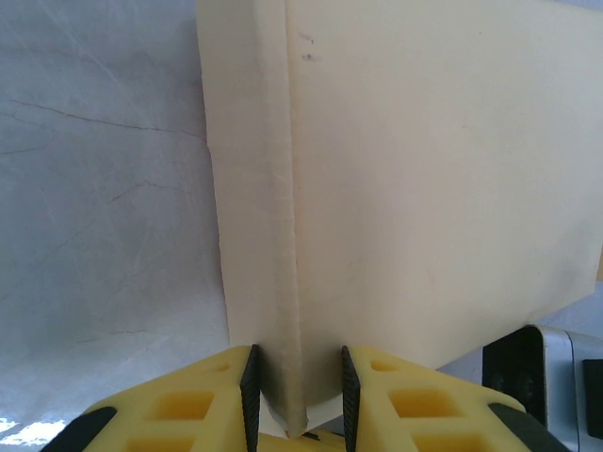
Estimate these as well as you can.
In the gripper's forward direction, the gap from the tips to the paper box at pixel (423, 188) measures 0.021 m.
For a straight-on approach to the paper box at pixel (423, 188), shift the end effector 0.032 m to the right and 0.040 m up.
